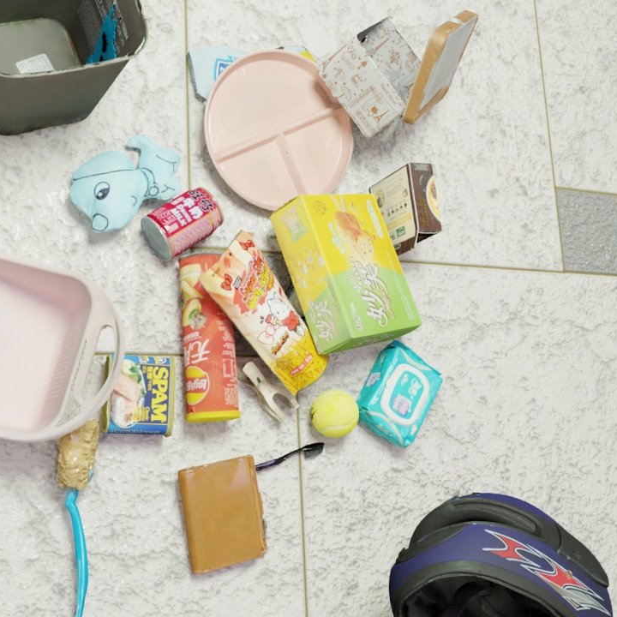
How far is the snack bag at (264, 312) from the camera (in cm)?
103.4
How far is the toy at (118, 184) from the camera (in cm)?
102.8
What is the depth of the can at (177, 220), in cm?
104.1
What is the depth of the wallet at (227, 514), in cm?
100.3
